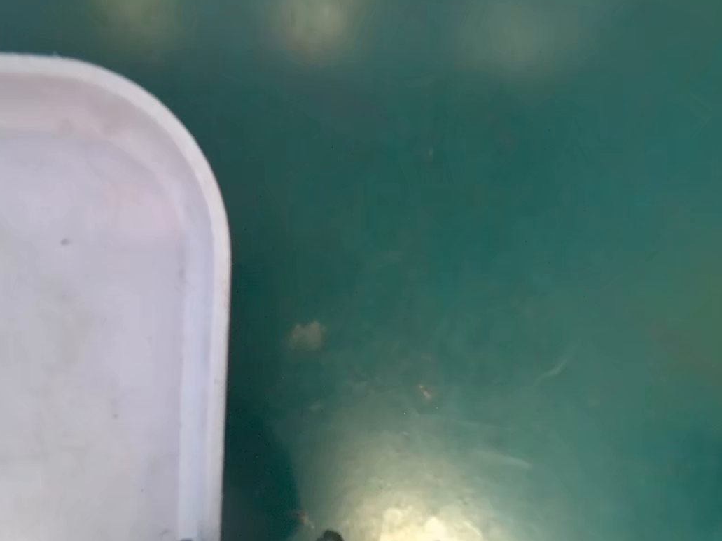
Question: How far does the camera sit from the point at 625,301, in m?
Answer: about 0.120 metres

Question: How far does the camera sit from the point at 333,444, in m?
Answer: about 0.101 metres

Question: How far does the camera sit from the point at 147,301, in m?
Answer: about 0.090 metres

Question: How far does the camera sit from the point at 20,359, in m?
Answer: about 0.083 metres

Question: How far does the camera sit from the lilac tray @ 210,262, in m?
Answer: about 0.088 metres

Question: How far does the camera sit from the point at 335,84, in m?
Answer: about 0.104 metres

